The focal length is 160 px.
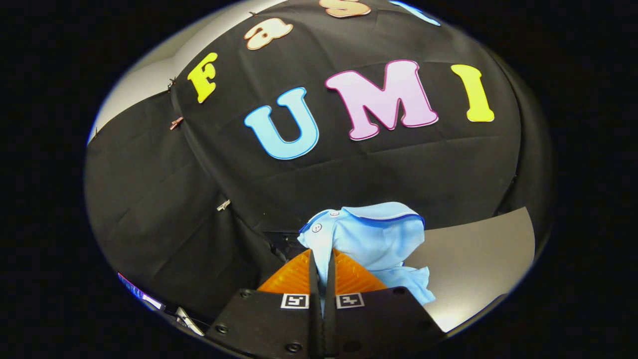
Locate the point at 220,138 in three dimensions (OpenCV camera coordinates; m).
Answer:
(-0.565, -0.298, 0.737)

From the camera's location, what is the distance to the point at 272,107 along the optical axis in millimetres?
584

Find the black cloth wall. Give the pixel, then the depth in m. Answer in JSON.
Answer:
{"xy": [199, 199], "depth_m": 0.815}

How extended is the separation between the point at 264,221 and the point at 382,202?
31.23 inches

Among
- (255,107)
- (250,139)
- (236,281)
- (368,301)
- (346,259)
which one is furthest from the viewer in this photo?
(236,281)

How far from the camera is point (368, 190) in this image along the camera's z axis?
727 mm

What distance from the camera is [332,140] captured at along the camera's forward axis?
2.051 feet

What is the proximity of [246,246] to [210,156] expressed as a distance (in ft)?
2.522

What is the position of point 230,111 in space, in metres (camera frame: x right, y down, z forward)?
(-0.453, -0.415, 0.626)

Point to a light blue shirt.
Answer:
(374,239)

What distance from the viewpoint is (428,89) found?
38.7 centimetres

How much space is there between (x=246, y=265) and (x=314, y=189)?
2.882ft

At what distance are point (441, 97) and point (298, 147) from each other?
63.5cm

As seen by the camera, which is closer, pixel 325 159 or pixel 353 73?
pixel 353 73

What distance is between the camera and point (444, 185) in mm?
602

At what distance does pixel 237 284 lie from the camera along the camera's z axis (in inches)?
33.44

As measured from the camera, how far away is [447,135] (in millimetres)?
471

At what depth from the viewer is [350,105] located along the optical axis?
0.519m

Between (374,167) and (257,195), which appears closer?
(374,167)
